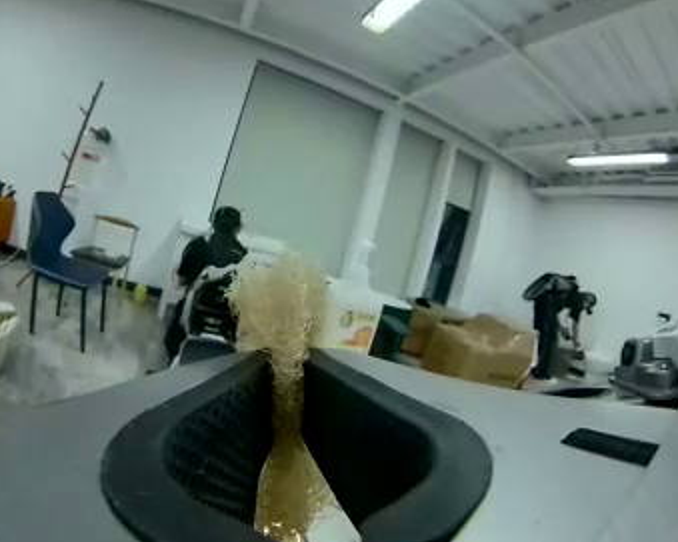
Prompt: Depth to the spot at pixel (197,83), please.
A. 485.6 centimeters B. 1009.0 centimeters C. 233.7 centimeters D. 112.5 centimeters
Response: C

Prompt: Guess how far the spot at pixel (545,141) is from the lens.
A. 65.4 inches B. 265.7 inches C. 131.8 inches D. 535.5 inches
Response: C

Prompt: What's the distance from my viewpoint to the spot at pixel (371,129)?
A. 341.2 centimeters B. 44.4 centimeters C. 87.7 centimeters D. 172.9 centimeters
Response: A

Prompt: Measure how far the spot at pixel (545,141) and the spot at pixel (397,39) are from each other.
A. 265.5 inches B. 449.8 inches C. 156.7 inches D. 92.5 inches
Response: D

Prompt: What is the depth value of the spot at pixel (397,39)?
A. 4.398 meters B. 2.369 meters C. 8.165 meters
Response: B

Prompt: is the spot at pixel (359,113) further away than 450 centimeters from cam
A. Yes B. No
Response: B

